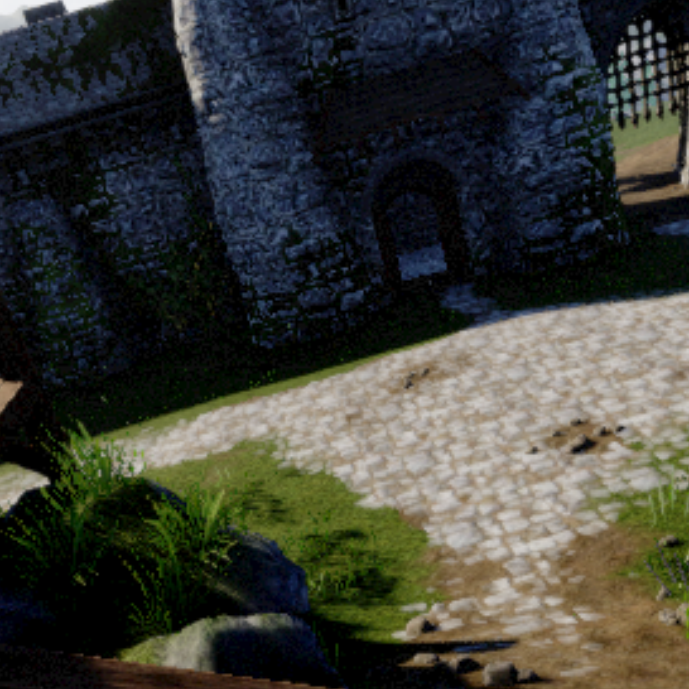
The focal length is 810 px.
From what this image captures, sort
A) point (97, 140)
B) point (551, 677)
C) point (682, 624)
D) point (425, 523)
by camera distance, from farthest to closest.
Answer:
point (97, 140)
point (425, 523)
point (682, 624)
point (551, 677)

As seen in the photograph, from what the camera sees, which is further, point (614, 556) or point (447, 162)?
point (447, 162)

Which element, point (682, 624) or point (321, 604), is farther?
point (321, 604)

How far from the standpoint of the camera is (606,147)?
83.7 feet

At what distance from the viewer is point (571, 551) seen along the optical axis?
10.3 metres

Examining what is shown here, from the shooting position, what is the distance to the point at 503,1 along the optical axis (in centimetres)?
2451

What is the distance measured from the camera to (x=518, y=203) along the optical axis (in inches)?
1003

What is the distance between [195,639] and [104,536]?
1941mm

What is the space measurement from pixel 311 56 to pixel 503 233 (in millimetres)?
7626

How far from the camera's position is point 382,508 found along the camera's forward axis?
501 inches

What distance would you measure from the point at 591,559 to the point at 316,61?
18.0m

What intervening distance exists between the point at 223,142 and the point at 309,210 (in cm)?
298

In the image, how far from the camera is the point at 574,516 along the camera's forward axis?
11073mm

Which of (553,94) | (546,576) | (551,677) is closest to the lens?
(551,677)

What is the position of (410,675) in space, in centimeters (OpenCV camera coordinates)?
(60, 299, 689)

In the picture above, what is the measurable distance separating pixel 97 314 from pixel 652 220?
1870 centimetres

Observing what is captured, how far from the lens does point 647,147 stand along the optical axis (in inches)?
1780

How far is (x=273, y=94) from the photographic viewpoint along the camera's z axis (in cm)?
2377

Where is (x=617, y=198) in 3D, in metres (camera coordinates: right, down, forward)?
(8.32, -4.21, 25.84)

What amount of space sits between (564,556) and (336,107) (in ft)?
55.5

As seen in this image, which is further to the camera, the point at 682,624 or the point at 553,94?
the point at 553,94

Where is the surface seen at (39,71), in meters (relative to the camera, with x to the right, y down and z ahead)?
(-9.05, -7.81, 25.64)

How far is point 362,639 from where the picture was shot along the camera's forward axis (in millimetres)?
9218
